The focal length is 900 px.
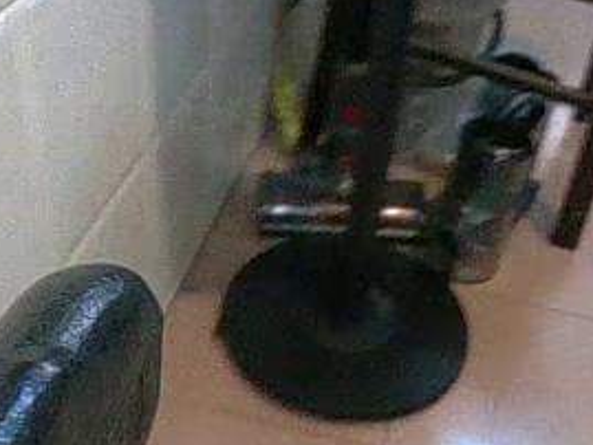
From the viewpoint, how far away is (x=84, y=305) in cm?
8.9

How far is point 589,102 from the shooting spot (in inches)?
41.55

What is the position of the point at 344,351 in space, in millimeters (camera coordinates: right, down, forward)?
(54, 142, 989)

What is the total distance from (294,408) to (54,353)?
889 millimetres

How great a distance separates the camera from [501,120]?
1068mm

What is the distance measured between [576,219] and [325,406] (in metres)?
0.444

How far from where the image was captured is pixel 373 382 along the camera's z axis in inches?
37.91

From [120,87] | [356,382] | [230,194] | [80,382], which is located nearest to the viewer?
[80,382]

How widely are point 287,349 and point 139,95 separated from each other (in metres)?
0.341

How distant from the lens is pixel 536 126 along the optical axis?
1102mm

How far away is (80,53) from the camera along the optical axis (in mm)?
648

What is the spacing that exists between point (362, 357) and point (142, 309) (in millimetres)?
900

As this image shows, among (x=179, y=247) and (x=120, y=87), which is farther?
(x=179, y=247)

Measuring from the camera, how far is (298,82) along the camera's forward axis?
50.01 inches

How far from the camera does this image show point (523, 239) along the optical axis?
1.201m

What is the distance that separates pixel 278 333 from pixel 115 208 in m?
0.281

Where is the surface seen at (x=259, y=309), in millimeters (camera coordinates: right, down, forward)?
(-41, 99, 1027)

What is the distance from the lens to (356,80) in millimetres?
1108

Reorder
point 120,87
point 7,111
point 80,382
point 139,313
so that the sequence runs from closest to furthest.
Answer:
point 80,382
point 139,313
point 7,111
point 120,87

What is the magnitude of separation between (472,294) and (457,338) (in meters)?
0.108

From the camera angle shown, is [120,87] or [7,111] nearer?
[7,111]

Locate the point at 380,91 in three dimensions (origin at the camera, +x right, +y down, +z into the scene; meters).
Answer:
(0.080, -0.123, 0.855)
